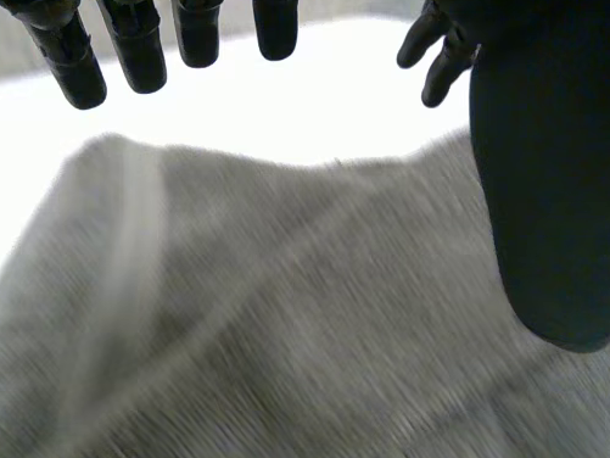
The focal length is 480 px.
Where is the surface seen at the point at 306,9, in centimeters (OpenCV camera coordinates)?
(0.2, -42.3, 92.6)

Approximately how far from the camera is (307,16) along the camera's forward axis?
36.76 inches

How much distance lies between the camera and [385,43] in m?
0.80

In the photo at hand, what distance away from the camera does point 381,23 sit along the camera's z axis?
923 millimetres

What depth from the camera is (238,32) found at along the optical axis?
0.86 meters

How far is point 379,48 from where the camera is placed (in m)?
0.78

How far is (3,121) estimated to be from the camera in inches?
21.92

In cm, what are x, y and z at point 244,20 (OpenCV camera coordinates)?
(-10.9, -37.2, 85.5)

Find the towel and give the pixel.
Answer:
[245,346]

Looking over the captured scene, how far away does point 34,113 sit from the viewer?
573mm

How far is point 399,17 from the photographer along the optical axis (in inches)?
42.56
